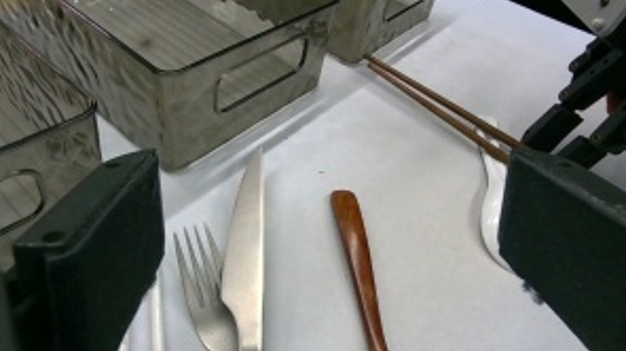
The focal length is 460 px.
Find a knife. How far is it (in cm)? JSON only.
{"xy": [244, 252], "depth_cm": 23.4}
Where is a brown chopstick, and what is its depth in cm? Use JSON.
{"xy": [407, 83], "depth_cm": 38.1}
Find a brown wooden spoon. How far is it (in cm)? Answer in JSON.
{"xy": [347, 204], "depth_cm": 27.5}
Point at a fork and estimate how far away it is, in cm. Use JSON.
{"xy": [201, 280], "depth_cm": 22.7}
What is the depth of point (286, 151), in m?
0.314
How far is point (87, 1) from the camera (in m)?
0.414
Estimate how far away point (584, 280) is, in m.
0.075
